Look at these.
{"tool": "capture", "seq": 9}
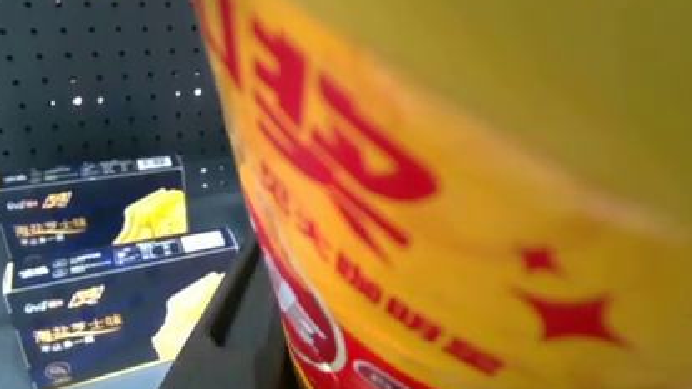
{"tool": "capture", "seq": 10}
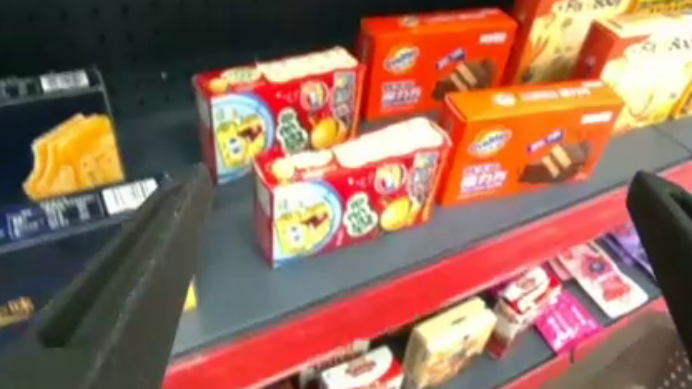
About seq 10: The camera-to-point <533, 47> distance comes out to 24.5 inches.
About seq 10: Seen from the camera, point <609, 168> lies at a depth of 22.4 inches.
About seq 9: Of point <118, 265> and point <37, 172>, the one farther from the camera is point <37, 172>.
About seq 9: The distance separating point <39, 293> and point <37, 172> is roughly 6.7 inches.
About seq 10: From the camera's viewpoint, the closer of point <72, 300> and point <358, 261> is point <72, 300>.
